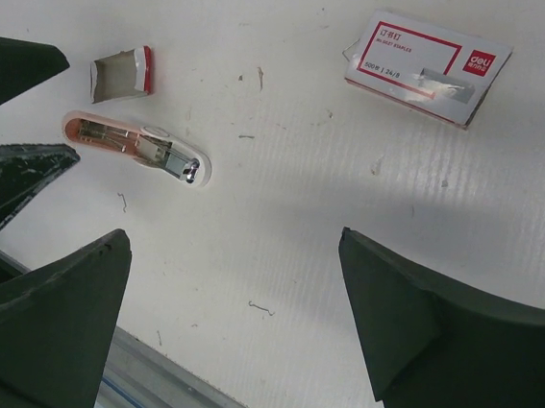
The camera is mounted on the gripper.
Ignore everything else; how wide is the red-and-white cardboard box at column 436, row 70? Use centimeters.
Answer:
3.9 cm
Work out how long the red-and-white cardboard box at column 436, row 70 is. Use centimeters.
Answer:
6.6 cm
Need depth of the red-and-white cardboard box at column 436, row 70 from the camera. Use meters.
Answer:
0.182 m
